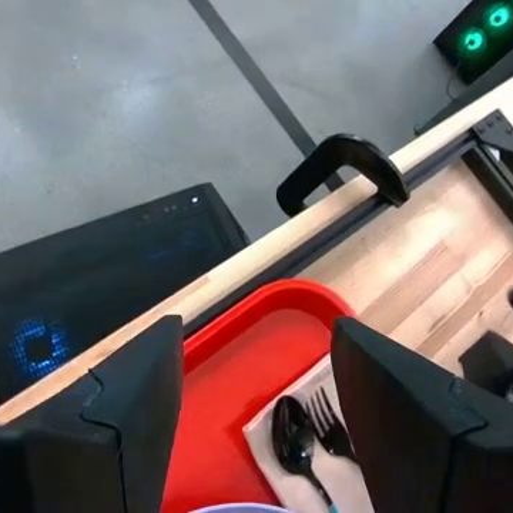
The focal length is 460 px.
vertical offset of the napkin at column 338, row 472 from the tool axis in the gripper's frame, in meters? Shift 0.232 m down.
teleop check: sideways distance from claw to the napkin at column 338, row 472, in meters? About 0.083 m to the right.
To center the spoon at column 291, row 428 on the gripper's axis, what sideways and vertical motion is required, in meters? The gripper should go 0.042 m to the right and 0.185 m down.
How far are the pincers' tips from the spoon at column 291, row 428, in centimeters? It measures 26.9 cm.
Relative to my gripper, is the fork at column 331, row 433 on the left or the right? Right, I think.
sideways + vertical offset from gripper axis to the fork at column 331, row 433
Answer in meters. Aligning the claw with the fork at column 331, row 433 in gripper coordinates takes 0.079 m to the right and 0.208 m down.
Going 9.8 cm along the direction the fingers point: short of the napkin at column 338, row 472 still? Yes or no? Yes
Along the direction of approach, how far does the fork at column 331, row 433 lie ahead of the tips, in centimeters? Roughly 21.2 cm.
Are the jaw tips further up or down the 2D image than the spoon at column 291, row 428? In the 2D image, the jaw tips appear further up.
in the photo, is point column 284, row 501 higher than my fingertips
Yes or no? No.
